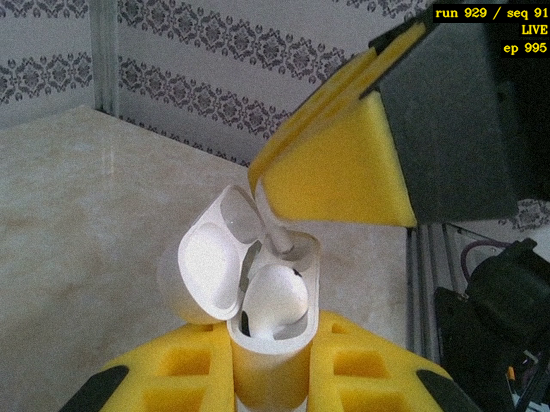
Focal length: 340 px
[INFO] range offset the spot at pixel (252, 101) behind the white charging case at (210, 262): 23.3 inches.
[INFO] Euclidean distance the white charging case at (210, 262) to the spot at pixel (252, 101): 24.9 inches.
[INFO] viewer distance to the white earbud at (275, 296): 2.9 inches.
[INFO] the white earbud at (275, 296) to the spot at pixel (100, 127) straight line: 27.5 inches.
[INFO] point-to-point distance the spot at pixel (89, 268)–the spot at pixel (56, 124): 15.3 inches.
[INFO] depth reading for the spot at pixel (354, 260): 19.6 inches.
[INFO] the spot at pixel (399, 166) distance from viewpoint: 3.3 inches.
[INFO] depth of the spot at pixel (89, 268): 14.9 inches.
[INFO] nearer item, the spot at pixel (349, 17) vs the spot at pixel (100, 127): The spot at pixel (349, 17).
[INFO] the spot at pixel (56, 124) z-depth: 24.7 inches.
